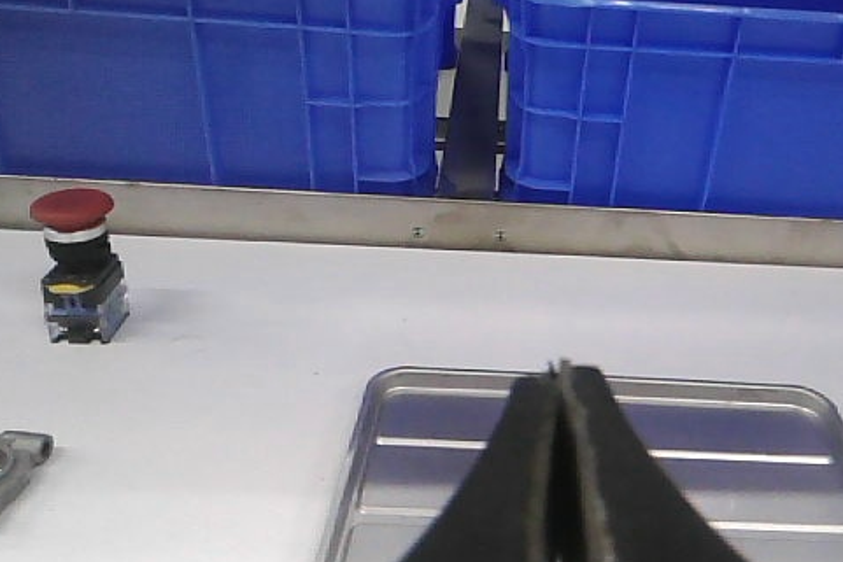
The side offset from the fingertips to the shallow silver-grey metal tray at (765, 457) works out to 10 centimeters to the right.
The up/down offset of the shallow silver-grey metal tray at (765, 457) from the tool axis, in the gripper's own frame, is 19 centimeters down.
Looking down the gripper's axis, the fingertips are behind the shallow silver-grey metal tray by 25 centimeters.
